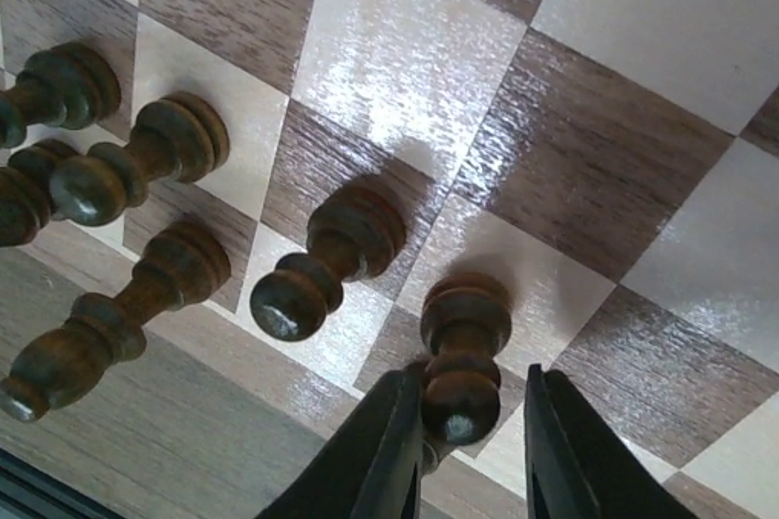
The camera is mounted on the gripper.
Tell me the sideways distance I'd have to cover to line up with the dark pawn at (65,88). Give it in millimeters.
72 left
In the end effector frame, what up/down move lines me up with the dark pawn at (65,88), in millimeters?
44 up
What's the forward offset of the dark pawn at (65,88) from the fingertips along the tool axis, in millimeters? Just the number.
29
